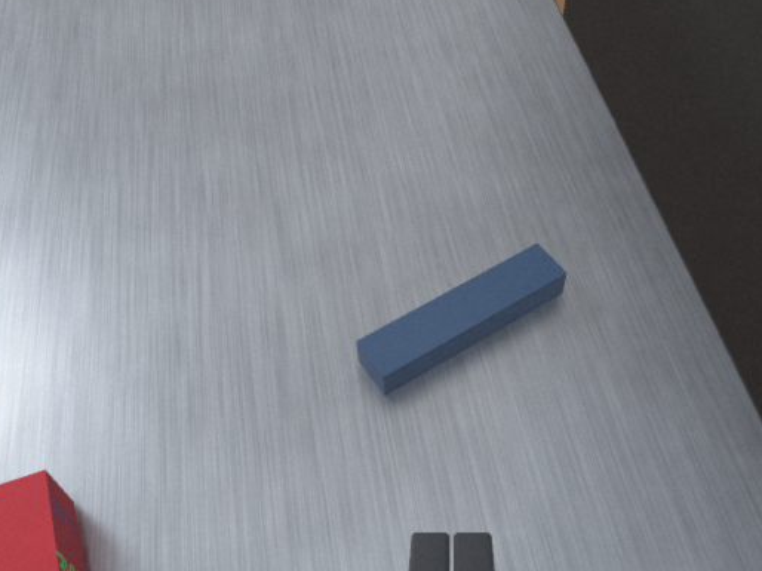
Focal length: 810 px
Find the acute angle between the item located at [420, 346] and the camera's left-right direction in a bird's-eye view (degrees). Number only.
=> 32
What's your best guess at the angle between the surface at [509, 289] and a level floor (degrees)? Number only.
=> 0
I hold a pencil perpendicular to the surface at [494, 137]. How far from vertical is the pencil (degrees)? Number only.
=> 0
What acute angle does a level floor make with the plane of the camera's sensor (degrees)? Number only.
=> 38
